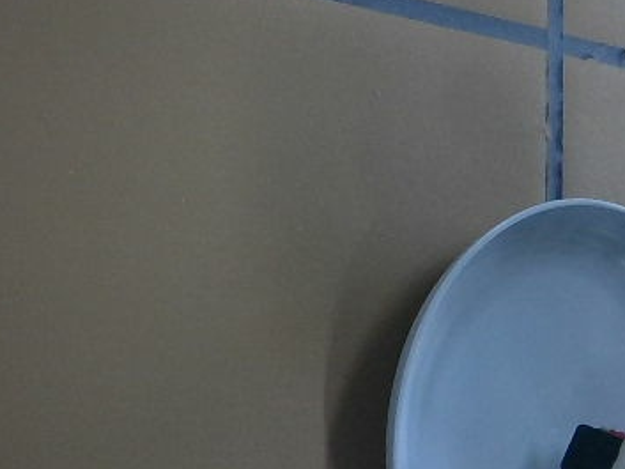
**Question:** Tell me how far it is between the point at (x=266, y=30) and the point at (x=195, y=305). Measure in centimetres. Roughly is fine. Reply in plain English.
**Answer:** The actual distance between the point at (x=266, y=30) and the point at (x=195, y=305) is close to 11 centimetres.

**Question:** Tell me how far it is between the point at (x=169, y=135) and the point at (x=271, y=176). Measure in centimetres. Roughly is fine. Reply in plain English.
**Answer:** The actual distance between the point at (x=169, y=135) and the point at (x=271, y=176) is close to 4 centimetres.

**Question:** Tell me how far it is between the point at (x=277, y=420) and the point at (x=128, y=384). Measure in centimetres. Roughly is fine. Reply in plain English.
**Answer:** The actual distance between the point at (x=277, y=420) and the point at (x=128, y=384) is close to 6 centimetres.

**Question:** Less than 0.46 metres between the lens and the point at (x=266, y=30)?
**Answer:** Yes.

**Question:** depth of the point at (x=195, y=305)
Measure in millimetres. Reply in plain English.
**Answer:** From where the picture was taken, the point at (x=195, y=305) is about 298 millimetres away.

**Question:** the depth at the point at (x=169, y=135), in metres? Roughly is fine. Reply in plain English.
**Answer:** Seen from the camera, the point at (x=169, y=135) lies at a depth of 0.29 metres.

